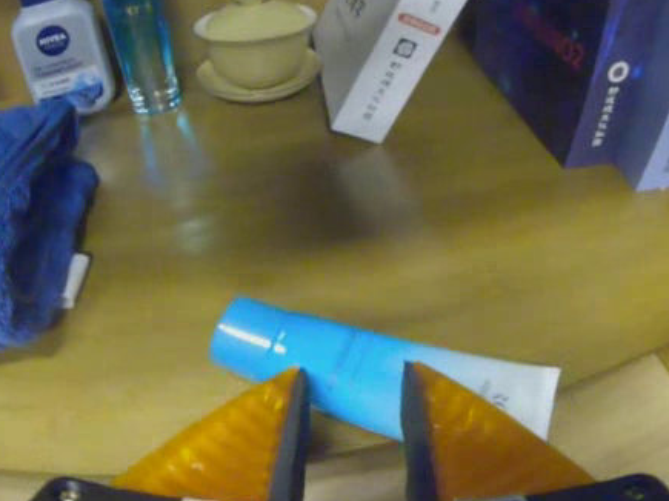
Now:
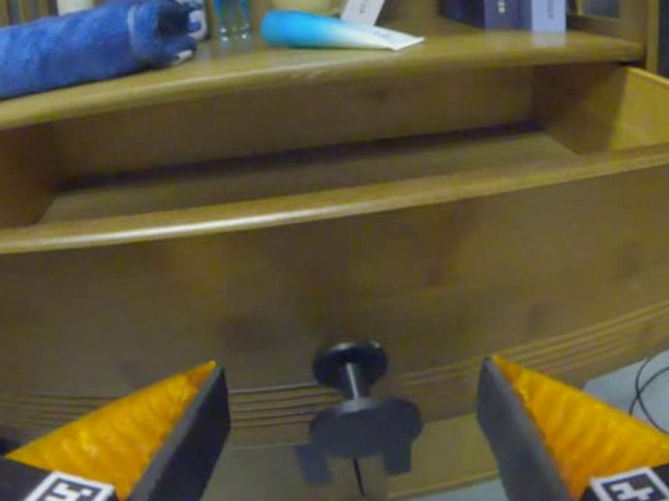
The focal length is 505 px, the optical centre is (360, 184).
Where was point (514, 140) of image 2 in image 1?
hidden
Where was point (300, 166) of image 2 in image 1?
hidden
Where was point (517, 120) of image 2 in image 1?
hidden
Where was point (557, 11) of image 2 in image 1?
out of view
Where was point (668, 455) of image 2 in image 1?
on the gripper
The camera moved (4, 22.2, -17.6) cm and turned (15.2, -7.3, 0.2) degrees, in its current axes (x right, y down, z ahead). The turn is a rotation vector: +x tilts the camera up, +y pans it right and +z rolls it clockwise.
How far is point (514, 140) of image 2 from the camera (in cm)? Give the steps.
In image 1: hidden, so can't triangulate
Depth ~ 45.6 cm
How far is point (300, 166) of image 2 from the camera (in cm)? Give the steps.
In image 1: hidden, so can't triangulate
Depth ~ 43.7 cm
